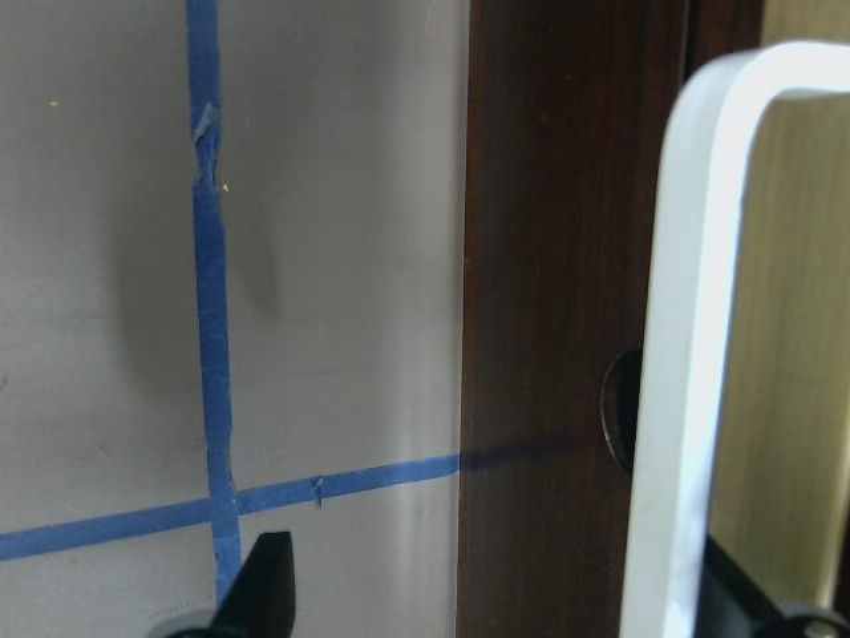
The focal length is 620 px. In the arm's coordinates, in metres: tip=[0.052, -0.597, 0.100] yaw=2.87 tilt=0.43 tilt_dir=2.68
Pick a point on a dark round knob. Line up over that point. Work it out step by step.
Dark round knob: pixel (619, 412)
Where the gripper would land: (353, 416)
Error right in the picture ≈ 0.046 m
Error up in the picture ≈ 0.027 m
Picture right, in the arm's axes = (cos(yaw), sin(yaw)) = (cos(2.87), sin(2.87)) = (-0.963, 0.268)
Picture up, in the arm's axes = (-sin(yaw), cos(yaw)) = (-0.268, -0.963)
Move = error right · picture right + error up · picture up = 0.046 · (-0.963, 0.268) + 0.027 · (-0.268, -0.963) = (-0.052, -0.014) m
Goal = tip + move = (0.052, -0.597) + (-0.052, -0.014) = (0.000, -0.611) m
Distance to move = √((-0.052)² + (-0.014)²) = 0.054 m
Lined up to begin with (within 0.02 m)? 0.054 ≥ 0.02, so no
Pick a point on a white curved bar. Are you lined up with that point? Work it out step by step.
White curved bar: pixel (691, 332)
Where the gripper would land: (353, 416)
Error right in the picture ≈ 0.019 m
Error up in the picture ≈ 0.063 m
Picture right, in the arm's axes = (cos(yaw), sin(yaw)) = (cos(2.87), sin(2.87)) = (-0.963, 0.268)
Picture up, in the arm's axes = (-sin(yaw), cos(yaw)) = (-0.268, -0.963)
Move = error right · picture right + error up · picture up = 0.019 · (-0.963, 0.268) + 0.063 · (-0.268, -0.963) = (-0.035, -0.056) m
Goal = tip + move = (0.052, -0.597) + (-0.035, -0.056) = (0.017, -0.653) m
Distance to move = √((-0.035)² + (-0.056)²) = 0.066 m
Lined up (within 0.02 m)? 0.066 ≥ 0.02, so no
